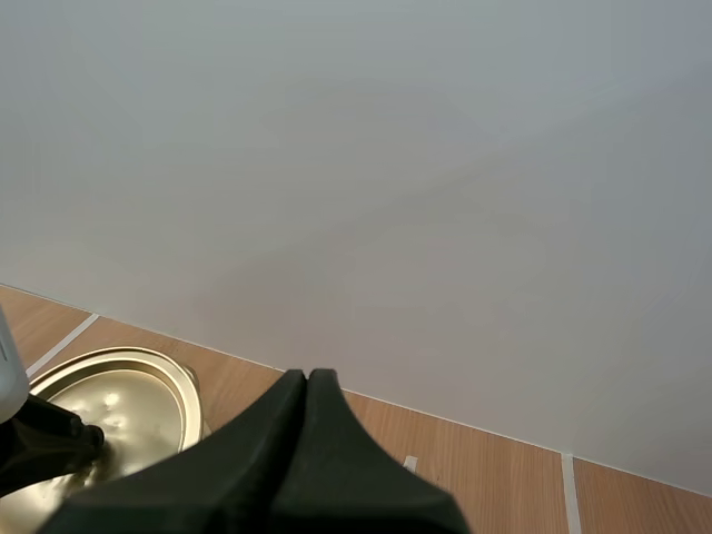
- Estimate the distance that separates the spot at pixel (534, 191) and the spot at pixel (208, 322). Answer in metres. A rough figure will do.
- 0.39 metres.
- Can you tell me which is farther away, the spot at pixel (506, 392) or the spot at pixel (208, 322)?
- The spot at pixel (208, 322).
- What's the distance from my viewpoint to the spot at pixel (102, 171), in metres? A rough figure will do.
- 0.42 metres.
- Which sits further from the lens, the spot at pixel (659, 411) or the spot at pixel (534, 191)?
- The spot at pixel (659, 411).
- i need the depth for the spot at pixel (552, 415)
Answer in metres. A rough figure will do.
- 0.44 metres.
